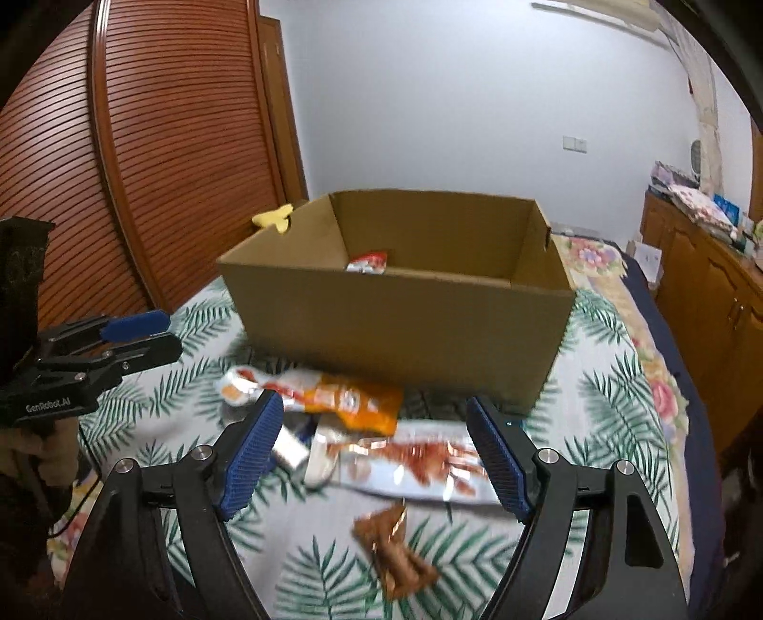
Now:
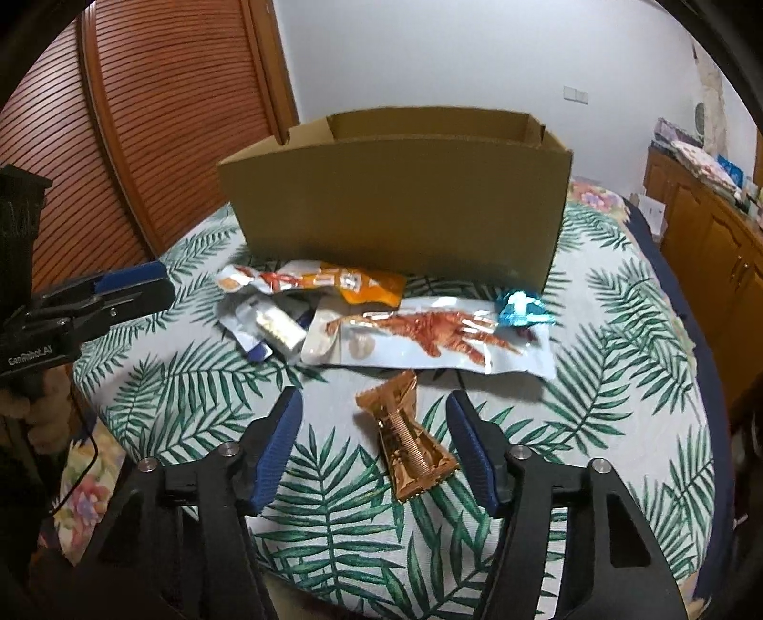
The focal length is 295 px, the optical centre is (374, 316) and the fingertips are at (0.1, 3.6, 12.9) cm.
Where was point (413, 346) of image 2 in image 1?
[405, 475]
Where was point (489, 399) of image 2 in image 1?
[470, 519]
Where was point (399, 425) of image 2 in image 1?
[390, 548]
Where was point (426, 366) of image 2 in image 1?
[416, 495]
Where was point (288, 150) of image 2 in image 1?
[291, 268]
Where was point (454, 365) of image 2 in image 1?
[442, 495]
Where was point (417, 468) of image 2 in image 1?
[404, 577]
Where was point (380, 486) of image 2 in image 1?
[373, 588]
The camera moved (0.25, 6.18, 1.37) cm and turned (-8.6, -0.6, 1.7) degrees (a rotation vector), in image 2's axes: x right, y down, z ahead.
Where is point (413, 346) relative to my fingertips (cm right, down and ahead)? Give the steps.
Match in image 1: (405, 475)
Lens distortion: too large to triangulate
Depth by eye ~ 17.9 cm
Right of the camera = (x - centre x) * depth / focal length = (413 - 374) * 17.9 / 295 = 2.4 cm
Down from the camera = (y - centre y) * depth / focal length = (346 - 316) * 17.9 / 295 = 1.8 cm
From the fingertips = (right, down, depth) - fingertips = (2.4, 1.8, 17.9) - (0.1, 3.6, 12.9) = (2.3, -1.8, 5.0) cm
Is that point where the fingertips would close? no
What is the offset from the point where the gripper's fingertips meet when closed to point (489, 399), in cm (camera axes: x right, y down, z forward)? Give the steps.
Match in image 1: (470, 519)
Lens distortion: too large to triangulate
Depth by eye ~ 16.4 cm
Right of the camera ~ 7.0 cm
Down from the camera ~ 5.1 cm
From the fingertips = (right, down, depth) - fingertips = (7.0, 5.1, 16.4) - (0.1, 3.6, 12.9) = (6.9, 1.5, 3.5) cm
Is that point where the fingertips would close? no
